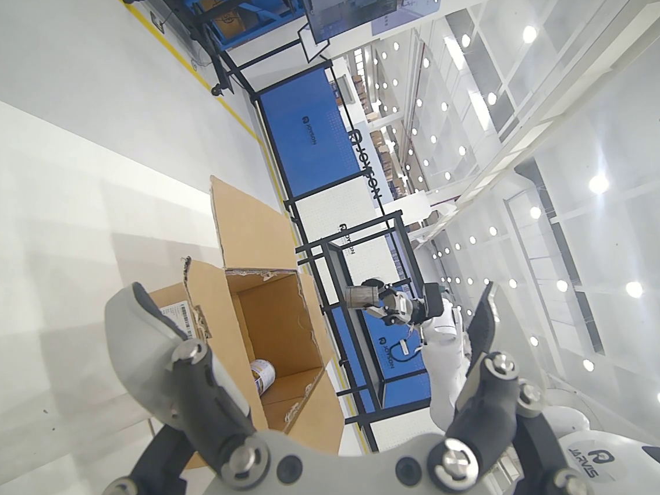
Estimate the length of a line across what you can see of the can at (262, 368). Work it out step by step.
True size: about 5.6 cm
Endpoints: (260, 359), (268, 387)
Size in the image = sqrt((268 - 260)^2 + (387 - 359)^2) = 29 px
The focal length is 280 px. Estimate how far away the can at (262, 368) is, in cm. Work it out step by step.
Depth = focal length * true size / size in the image = 280 * 5.6 / 29 = 54.1 cm
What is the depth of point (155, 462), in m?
0.08
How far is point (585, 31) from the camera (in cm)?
296.1
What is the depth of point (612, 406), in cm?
426.5
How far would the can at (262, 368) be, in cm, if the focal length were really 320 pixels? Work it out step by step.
Depth = focal length * true size / size in the image = 320 * 5.6 / 29 = 61.8 cm
